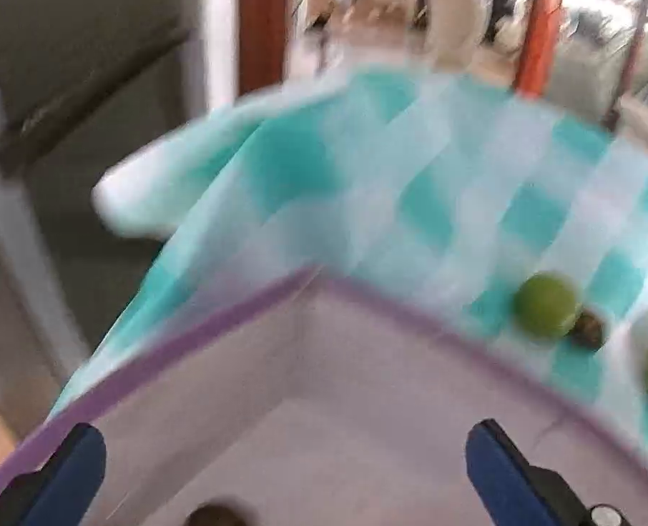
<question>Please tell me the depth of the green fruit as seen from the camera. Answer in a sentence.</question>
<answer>It's about 0.348 metres away.</answer>
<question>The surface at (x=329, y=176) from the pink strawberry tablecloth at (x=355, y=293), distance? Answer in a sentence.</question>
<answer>I can't tell, because I don't see any pink strawberry tablecloth.</answer>
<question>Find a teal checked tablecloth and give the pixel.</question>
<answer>(x=433, y=177)</answer>
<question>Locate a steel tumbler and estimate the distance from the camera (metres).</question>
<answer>I can't spot any steel tumbler.</answer>
